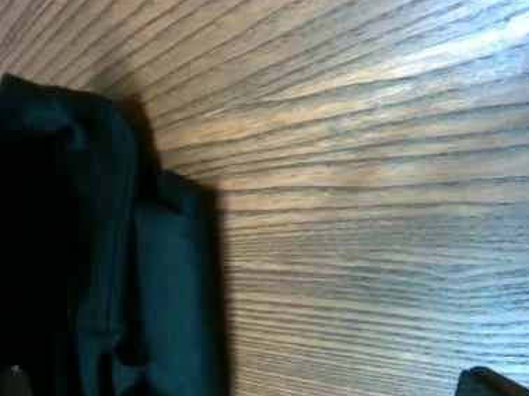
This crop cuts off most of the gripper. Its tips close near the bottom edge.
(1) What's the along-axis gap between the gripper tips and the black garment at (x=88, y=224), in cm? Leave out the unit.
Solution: 13
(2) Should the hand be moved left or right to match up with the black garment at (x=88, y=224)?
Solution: left
